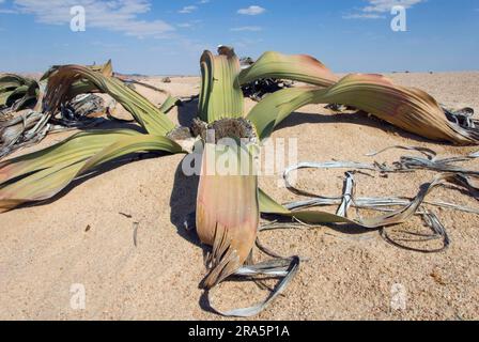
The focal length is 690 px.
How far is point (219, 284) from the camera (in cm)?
214.8
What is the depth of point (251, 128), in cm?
284.4
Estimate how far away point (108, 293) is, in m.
2.13
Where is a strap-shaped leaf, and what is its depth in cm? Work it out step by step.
Pixel: (227, 208)
Endpoints: (223, 279), (229, 146)
Apparent size = sqrt((229 - 223)^2 + (279 - 146)^2) = 133 px
True size ≈ 43.5 cm
Distance = focal length * true size / apparent size = 690 * 43.5 / 133 = 225.7 cm
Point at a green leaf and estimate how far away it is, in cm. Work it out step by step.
Pixel: (107, 86)
Endpoints: (49, 76), (174, 126)
Apparent size = sqrt((174 - 49)^2 + (126 - 76)^2) = 135 px
True size ≈ 57.9 cm
Distance = focal length * true size / apparent size = 690 * 57.9 / 135 = 295.9 cm
